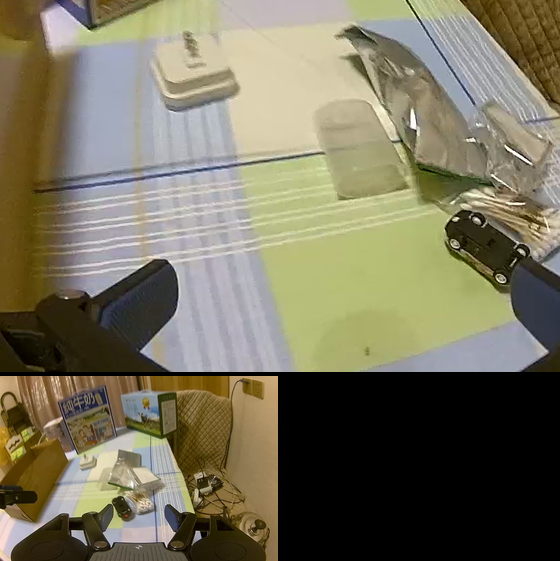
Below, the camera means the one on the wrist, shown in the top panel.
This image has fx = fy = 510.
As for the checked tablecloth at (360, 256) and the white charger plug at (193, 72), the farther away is the white charger plug.
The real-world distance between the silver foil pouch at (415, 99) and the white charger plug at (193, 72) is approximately 178 mm.
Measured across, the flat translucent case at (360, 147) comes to 55 mm.
